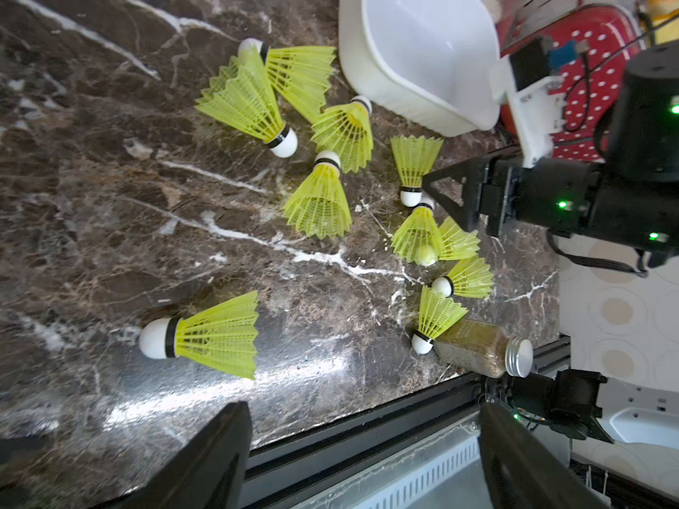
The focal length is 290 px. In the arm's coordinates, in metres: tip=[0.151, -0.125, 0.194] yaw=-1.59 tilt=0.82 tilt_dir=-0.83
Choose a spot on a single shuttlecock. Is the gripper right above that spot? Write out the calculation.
Single shuttlecock: pixel (214, 335)
Where the gripper would land: (247, 341)
Offset right in the picture: about -0.018 m
Offset up in the picture: about 0.005 m
Picture right, in the arm's axes = (cos(yaw), sin(yaw)) = (cos(-1.59), sin(-1.59)) = (-0.019, -1.000)
Picture up, in the arm's axes = (-sin(yaw), cos(yaw)) = (1.000, -0.019)
Move = offset right * picture right + offset up * picture up = -0.018 * (-0.019, -1.000) + 0.005 * (1.000, -0.019) = (0.005, 0.018) m
Goal = tip + move = (0.151, -0.125) + (0.005, 0.018) = (0.156, -0.107) m
Distance to move = sqrt(0.005^2 + 0.018^2) = 0.019 m
Lined up (within 0.02 m)? 0.019 < 0.02, so yes
